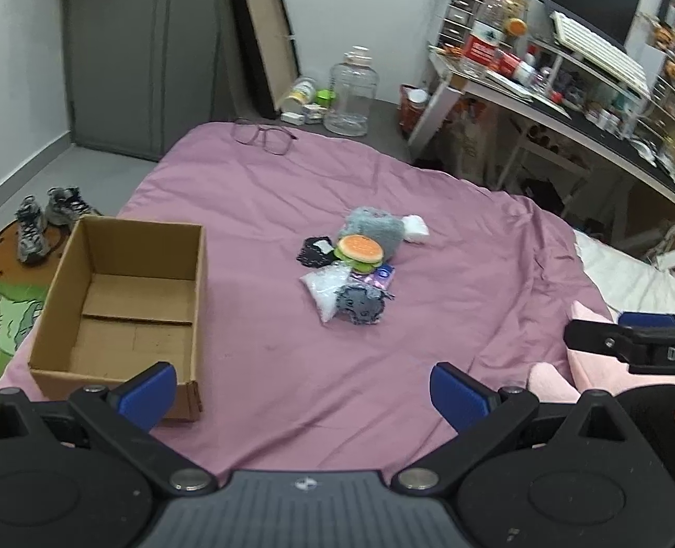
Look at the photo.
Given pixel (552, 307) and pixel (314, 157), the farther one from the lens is pixel (314, 157).
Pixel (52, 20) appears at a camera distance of 97cm.
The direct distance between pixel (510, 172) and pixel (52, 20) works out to 180cm.
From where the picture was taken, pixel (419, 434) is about 39cm away.
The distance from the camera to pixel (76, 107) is 132cm.
